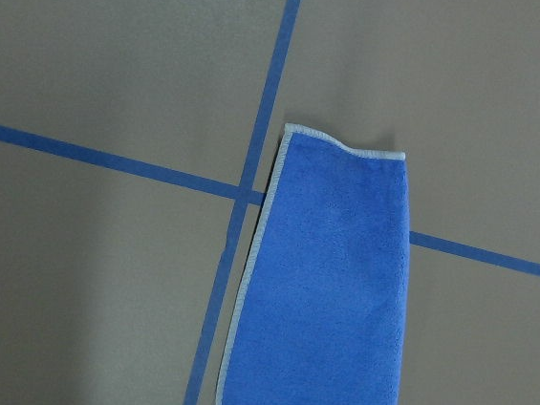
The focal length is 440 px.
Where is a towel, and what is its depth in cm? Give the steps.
Location: (311, 366)
Edges: (241, 281), (405, 301)
Span in pixels = √((405 − 241)² + (301 − 281)²) = 165 px
Actual span ≈ 13.4 cm
Distance = focal length × actual span / span in pixels = 440 × 13.4 / 165 = 35.7 cm
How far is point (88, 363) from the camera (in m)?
0.32
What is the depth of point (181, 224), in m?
0.32
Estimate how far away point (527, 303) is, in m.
0.38
